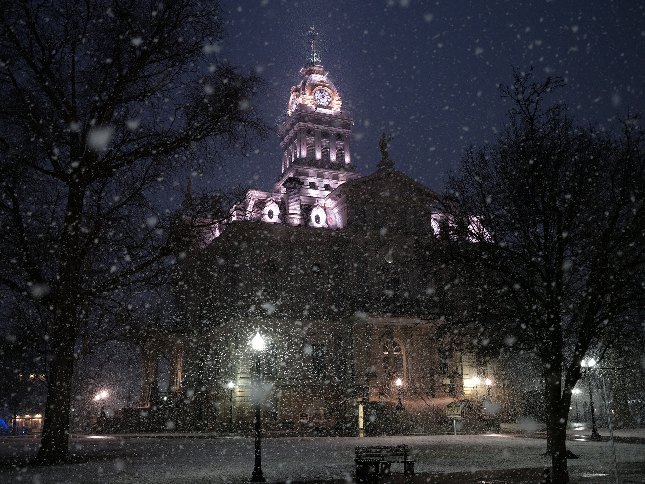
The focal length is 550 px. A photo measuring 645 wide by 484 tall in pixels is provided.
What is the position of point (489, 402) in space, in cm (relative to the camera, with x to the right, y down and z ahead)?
(1343, 1284, 4441)

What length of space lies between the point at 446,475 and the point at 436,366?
97.7 feet

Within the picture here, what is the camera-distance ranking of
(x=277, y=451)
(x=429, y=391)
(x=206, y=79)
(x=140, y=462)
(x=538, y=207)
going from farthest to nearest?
1. (x=429, y=391)
2. (x=277, y=451)
3. (x=140, y=462)
4. (x=206, y=79)
5. (x=538, y=207)

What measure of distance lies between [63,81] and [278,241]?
33.0 metres

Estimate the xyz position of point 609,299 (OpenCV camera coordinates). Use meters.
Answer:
(8.90, 1.77, 17.19)

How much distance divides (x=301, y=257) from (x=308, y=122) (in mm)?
24487

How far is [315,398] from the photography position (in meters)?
42.7

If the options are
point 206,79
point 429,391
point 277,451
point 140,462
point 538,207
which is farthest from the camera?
point 429,391

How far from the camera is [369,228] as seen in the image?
49375 mm

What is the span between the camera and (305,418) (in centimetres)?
4194

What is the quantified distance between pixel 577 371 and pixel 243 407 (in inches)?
1277

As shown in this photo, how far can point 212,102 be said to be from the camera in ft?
53.2

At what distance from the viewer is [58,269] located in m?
17.0

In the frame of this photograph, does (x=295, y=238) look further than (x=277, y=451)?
Yes

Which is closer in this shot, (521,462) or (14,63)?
(14,63)

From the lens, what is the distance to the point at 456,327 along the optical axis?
1666 cm

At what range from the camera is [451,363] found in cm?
4475

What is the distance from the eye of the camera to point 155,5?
48.8 feet

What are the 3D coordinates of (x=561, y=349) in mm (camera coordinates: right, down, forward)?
(5620, 2519, 13008)

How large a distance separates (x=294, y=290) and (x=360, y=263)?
20.4 ft

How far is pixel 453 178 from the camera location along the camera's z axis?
1551 centimetres

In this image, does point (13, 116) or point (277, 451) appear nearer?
point (13, 116)

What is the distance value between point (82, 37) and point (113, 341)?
2781 centimetres
